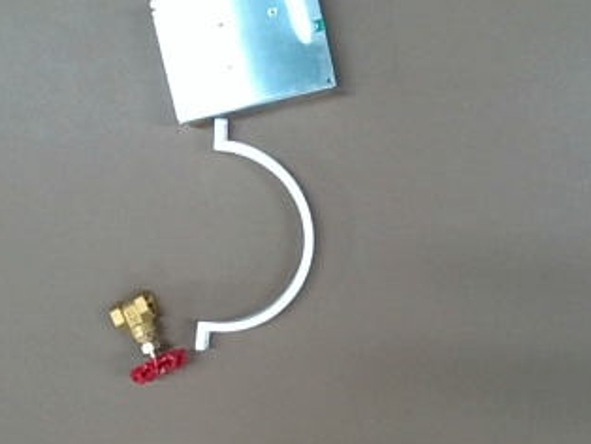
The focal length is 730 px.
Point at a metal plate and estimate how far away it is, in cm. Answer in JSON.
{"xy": [241, 42], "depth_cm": 57.5}
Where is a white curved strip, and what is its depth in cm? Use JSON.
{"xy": [224, 145], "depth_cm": 60.2}
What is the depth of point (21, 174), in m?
0.64
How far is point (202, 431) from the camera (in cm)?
66.6
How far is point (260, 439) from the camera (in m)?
0.66
